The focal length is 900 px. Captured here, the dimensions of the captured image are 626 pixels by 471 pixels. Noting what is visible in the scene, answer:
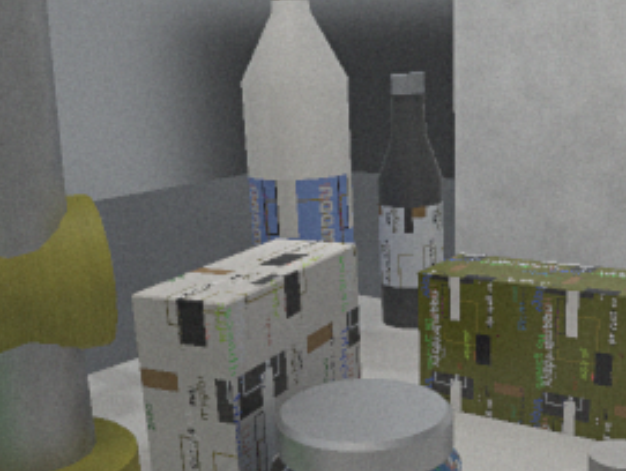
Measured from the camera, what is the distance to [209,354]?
29.8 cm

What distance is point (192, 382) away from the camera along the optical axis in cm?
30.4

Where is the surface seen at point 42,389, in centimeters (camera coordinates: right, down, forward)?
(-14.8, 8.5, 49.4)

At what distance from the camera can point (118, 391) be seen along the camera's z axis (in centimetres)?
72.1

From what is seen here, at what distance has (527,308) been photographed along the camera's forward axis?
0.593 meters

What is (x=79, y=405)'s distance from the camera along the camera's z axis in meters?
0.514

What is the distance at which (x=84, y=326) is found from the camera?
494 millimetres

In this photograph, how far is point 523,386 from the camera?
0.606m

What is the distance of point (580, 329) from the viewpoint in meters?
0.573

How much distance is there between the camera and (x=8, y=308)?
1.540ft
